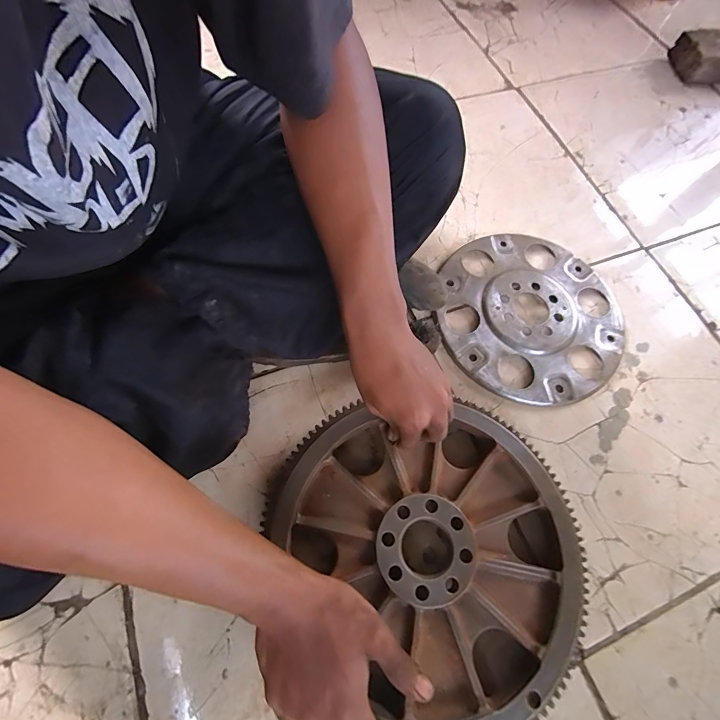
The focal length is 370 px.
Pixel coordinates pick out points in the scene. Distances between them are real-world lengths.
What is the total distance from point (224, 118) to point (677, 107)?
865 millimetres

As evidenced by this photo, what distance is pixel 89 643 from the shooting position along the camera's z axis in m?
0.358

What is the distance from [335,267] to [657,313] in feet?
1.676

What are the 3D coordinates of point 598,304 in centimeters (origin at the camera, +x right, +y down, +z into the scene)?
(34.7, -8.0, 54.4)

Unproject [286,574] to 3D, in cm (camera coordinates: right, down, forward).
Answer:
(-5.7, 16.5, 28.9)

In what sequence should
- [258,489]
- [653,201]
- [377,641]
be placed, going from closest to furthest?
[377,641], [258,489], [653,201]

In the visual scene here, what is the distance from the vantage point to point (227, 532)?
0.279 metres

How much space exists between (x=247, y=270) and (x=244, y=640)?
0.367 m

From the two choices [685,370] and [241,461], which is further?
[685,370]

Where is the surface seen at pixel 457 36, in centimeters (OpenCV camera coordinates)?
(20.7, -68.3, 79.0)

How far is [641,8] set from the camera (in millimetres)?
871

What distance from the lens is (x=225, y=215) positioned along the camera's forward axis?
38.9cm

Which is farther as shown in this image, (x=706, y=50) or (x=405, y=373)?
(x=706, y=50)

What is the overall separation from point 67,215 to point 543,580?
1.606ft

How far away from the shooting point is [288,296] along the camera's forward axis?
0.394 metres

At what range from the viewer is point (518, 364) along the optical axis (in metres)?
0.497

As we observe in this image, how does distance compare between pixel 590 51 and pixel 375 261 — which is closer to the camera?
pixel 375 261

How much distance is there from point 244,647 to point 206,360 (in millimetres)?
281

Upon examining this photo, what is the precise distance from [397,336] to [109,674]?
0.413 m

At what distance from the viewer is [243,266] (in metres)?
0.385

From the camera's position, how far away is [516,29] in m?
0.817

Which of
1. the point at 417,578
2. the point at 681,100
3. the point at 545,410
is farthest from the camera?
the point at 681,100

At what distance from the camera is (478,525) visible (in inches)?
15.00
